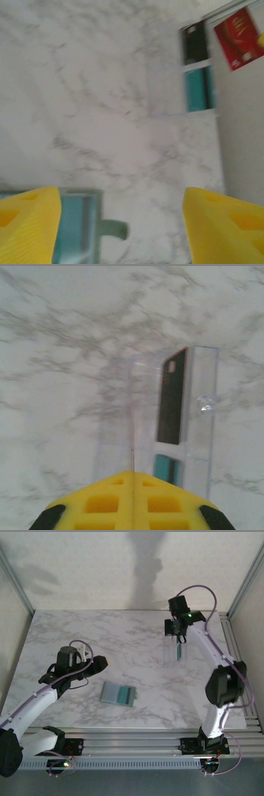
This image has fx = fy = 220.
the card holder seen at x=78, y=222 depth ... 0.26 m.
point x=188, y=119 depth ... 0.55 m.
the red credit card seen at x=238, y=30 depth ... 0.34 m.
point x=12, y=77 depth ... 0.23 m.
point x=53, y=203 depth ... 0.08 m.
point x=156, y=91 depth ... 0.45 m.
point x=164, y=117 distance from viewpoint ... 0.46 m.
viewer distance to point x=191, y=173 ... 0.52 m.
